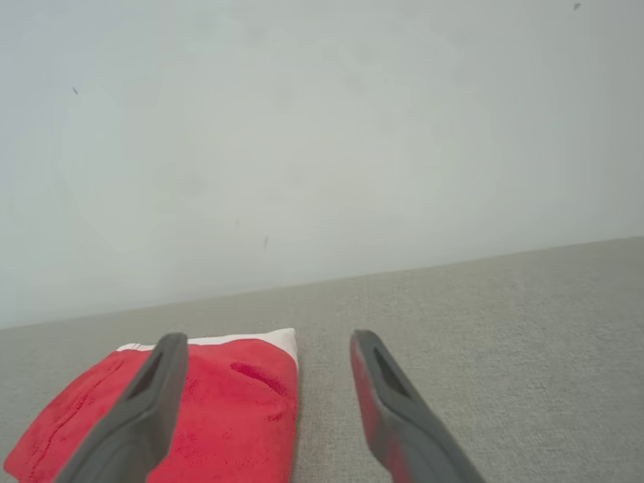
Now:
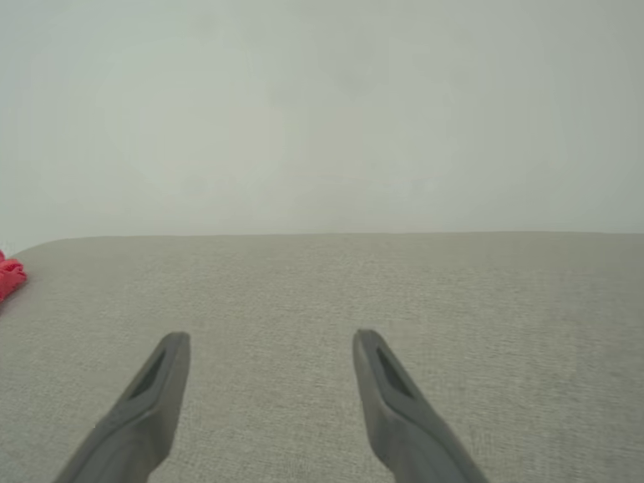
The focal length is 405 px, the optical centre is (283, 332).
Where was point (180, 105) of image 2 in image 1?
[30, 200]
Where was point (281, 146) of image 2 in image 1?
[135, 227]
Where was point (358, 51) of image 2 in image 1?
[184, 140]
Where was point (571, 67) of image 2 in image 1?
[362, 136]
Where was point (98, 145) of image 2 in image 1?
out of view
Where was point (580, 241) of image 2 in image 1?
[381, 291]
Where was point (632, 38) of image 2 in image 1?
[404, 108]
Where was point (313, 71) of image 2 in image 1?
[148, 160]
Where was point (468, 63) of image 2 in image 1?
[279, 142]
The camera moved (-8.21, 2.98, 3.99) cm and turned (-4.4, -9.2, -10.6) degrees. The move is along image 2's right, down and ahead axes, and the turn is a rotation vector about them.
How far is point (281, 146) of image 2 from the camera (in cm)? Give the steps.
Same point in image 1: (135, 227)
Lens distortion: small
Corrected for the turn = (135, 227) rotated by (4.4, 9.2, 10.6) degrees = (226, 179)
Disparity in x = 226 - 281 = -55 px
Pixels from centre = 226 - 283 = -57 px
Depth = (focal length * move right - pixels from centre * move ahead) / disparity = (405 * (-8.21) - (-57) * 3.99) / (-55) = (-3325.05 - (-227.43)) / (-55) = -3097.62 / (-55) = 56.3 cm
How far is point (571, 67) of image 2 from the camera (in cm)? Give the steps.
Same point in image 1: (362, 136)
Lens distortion: too large to triangulate
Estimated depth ~ 40.6 cm
